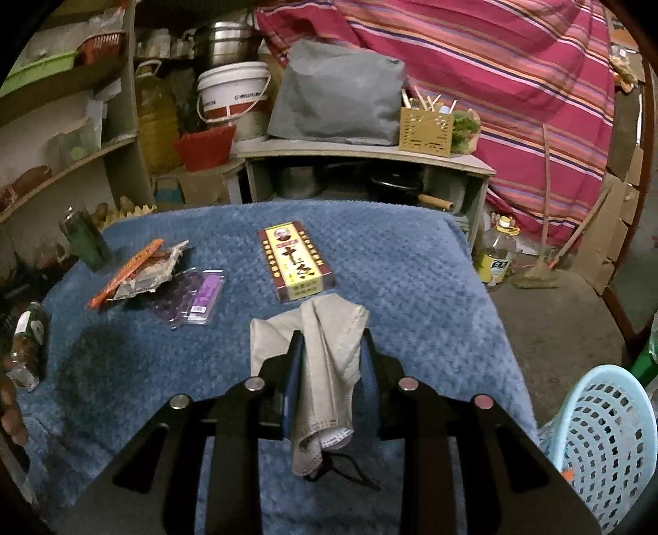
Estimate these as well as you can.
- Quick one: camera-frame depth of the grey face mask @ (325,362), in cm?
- 10.7 cm.
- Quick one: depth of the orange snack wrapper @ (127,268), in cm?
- 26.1 cm.
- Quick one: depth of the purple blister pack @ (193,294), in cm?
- 25.0 cm.
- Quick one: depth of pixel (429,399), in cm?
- 6.7 cm.
